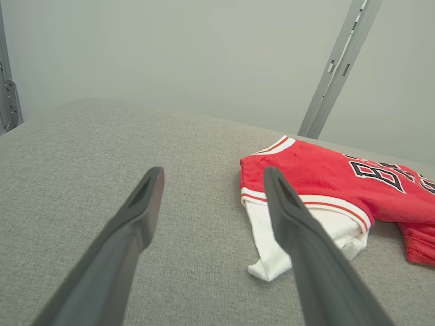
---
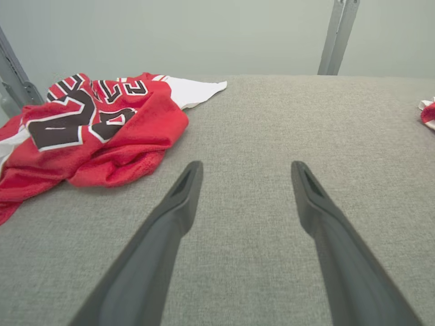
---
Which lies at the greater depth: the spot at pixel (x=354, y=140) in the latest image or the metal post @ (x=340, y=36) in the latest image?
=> The metal post @ (x=340, y=36) in the latest image.
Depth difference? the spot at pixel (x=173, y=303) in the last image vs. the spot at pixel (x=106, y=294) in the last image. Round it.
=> 0.10 m.
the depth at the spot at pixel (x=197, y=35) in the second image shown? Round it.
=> 0.65 m.
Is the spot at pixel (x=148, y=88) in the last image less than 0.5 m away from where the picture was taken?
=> Yes.
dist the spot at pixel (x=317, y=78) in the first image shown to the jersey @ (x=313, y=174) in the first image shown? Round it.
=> 0.57 m.
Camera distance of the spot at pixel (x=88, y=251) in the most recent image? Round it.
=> 0.18 m.
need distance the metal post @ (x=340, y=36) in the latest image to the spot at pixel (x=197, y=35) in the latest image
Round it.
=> 0.44 m.
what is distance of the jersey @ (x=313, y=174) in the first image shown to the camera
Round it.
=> 0.30 m.
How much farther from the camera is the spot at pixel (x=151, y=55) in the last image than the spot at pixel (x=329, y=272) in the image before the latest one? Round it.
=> 0.63 m.
